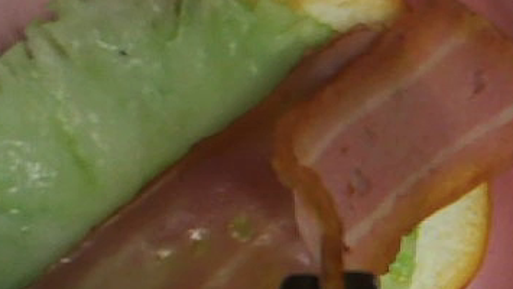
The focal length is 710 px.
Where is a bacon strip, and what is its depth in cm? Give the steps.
Pixel: (447, 101)
Endpoints: (354, 61), (460, 195)
Apparent size = √((460 − 354)² + (195 − 61)²) = 171 px
Real size ≈ 4.0 cm
Distance = focal length × real size ÷ apparent size = 710 × 4.0 ÷ 171 = 16.6 cm
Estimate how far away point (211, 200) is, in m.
0.165
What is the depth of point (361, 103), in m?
0.161
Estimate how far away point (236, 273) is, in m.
0.167
